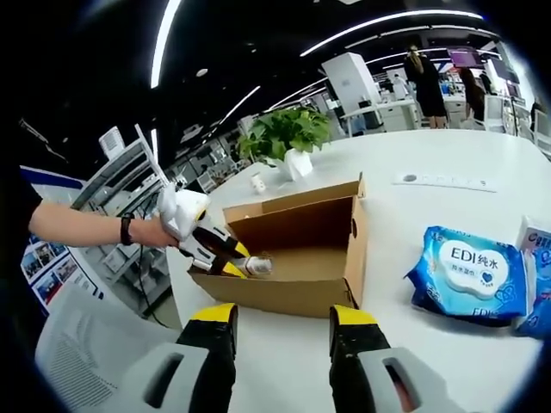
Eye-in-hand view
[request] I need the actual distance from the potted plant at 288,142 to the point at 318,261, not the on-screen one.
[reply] 47.8 centimeters
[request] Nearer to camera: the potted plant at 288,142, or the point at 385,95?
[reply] the potted plant at 288,142
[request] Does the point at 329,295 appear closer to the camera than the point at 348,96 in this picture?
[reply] yes
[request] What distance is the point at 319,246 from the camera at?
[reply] 33.7 centimeters
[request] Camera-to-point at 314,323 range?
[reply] 21.4 centimeters
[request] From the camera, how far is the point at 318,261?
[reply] 30.8 centimeters
